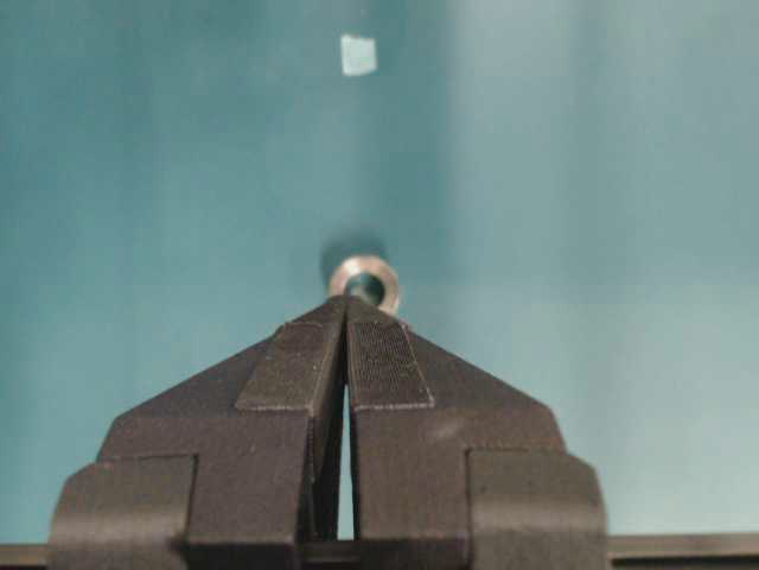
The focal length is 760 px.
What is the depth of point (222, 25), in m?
0.258
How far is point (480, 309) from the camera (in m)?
0.262
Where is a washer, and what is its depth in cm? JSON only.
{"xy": [363, 282], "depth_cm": 26.6}
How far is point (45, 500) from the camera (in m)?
0.270
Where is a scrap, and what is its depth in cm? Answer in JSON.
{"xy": [358, 54], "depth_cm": 25.9}
